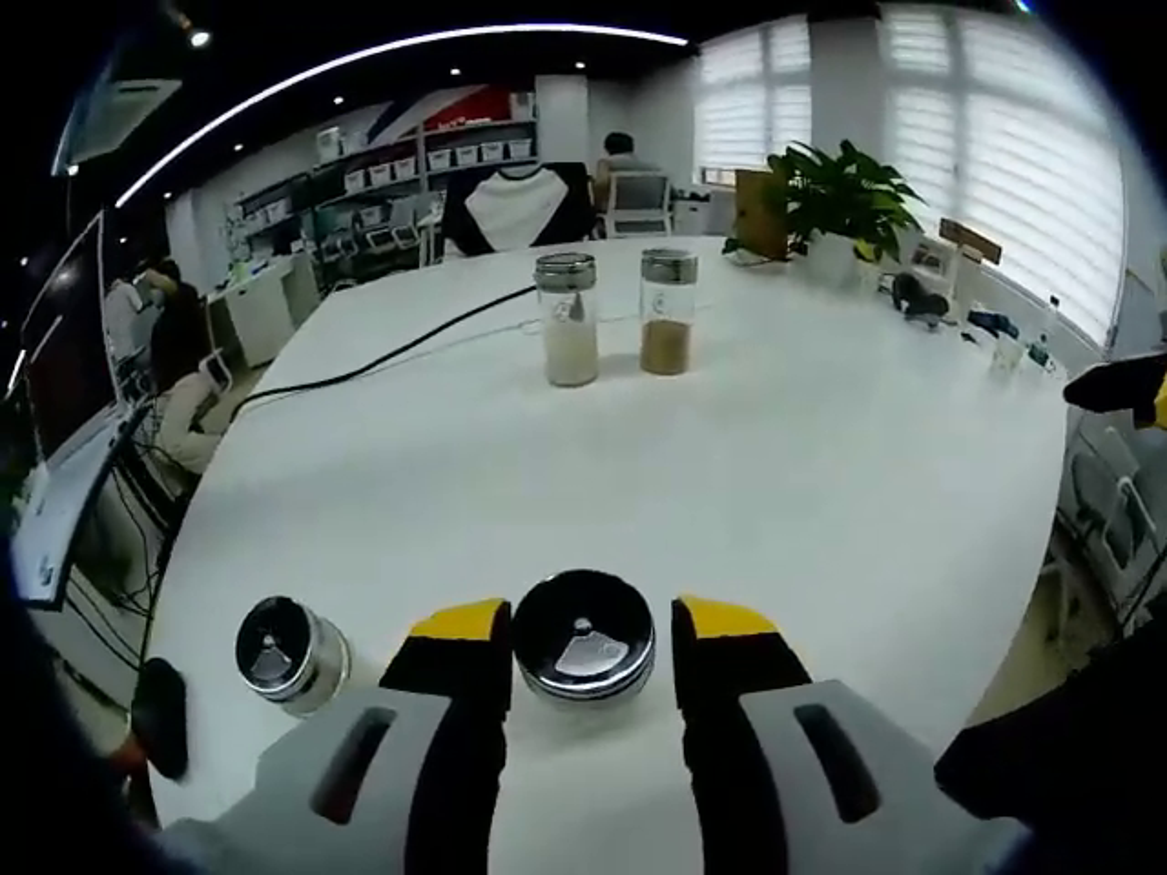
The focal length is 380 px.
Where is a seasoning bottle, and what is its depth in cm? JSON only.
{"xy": [566, 274], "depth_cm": 30.9}
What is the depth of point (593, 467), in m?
0.29
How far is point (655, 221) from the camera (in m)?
2.46
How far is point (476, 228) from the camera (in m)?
1.01
